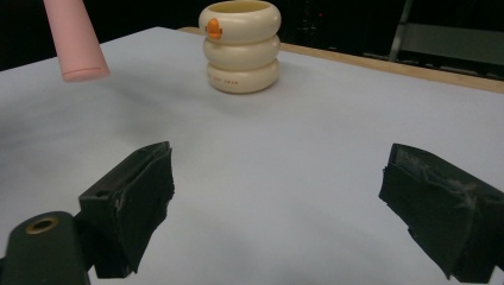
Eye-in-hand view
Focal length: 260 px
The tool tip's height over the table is 3.5 inches.
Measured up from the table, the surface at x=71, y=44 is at 4.3 inches.
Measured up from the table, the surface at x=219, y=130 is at 0.0 inches.
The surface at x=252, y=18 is 3.7 inches above the table.
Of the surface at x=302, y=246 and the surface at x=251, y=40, the surface at x=251, y=40 is higher.
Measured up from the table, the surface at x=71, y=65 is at 3.9 inches.
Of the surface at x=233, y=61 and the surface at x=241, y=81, the surface at x=233, y=61 is higher.
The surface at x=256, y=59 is 1.8 inches above the table.
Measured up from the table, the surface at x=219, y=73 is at 1.1 inches.
